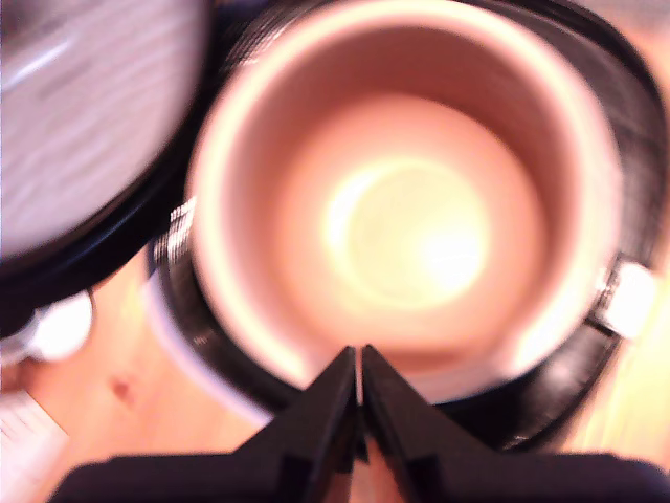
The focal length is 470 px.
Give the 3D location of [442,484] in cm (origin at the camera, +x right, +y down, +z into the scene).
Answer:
(1.2, 2.6, 5.4)

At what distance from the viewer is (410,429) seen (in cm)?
8.6

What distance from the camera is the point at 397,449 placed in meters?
0.08

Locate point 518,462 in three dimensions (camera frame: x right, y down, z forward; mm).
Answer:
(21, 25, 55)

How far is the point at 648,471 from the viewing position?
0.178 ft

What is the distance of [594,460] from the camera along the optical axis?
55 millimetres

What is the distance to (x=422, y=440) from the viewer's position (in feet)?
0.27

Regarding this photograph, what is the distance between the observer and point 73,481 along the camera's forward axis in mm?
56

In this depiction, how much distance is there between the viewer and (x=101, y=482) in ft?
0.18

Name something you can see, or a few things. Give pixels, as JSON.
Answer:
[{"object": "round pot", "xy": [261, 189]}, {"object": "lid", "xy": [93, 127]}]

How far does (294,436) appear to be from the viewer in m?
0.09
